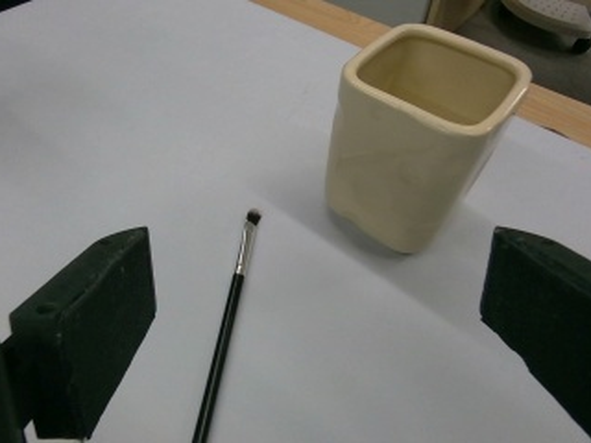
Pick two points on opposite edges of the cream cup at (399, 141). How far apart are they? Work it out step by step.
Actual size ~ 12.2 cm
Endpoints: (353, 221), (459, 38)
Size in pixels = sqrt((459 - 353)**2 + (221 - 38)**2) = 211 px
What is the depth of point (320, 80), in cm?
38.1
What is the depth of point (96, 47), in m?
0.411
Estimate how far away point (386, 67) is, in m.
0.240
